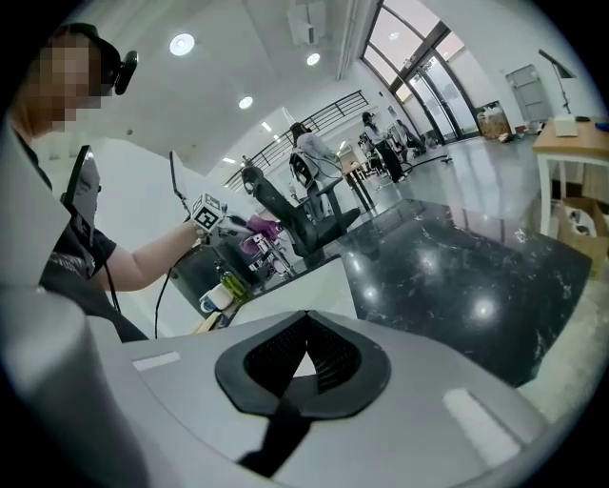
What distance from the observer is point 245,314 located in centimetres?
44.0

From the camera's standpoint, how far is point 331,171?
1.464 meters

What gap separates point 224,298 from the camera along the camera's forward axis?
560mm

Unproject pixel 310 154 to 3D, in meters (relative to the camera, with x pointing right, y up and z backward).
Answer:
(0.044, 0.915, -1.404)

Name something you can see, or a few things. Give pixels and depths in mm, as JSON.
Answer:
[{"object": "bottle", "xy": [231, 284], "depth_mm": 545}]

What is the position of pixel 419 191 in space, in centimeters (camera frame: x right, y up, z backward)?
(200.9, 88.5, -211.2)

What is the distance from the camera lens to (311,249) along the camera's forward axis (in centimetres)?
102.0

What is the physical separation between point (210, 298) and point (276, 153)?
20.202ft

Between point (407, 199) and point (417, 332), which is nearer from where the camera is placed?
point (417, 332)

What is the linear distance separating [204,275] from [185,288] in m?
0.212

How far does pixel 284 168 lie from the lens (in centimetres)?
540.5

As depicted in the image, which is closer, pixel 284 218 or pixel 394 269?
pixel 394 269

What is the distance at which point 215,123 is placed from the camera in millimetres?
3479

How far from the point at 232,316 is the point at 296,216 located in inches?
27.37

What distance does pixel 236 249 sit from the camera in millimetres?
1868

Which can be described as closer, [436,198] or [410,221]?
[410,221]

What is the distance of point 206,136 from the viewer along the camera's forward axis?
3.625 m

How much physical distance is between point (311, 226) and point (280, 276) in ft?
1.746
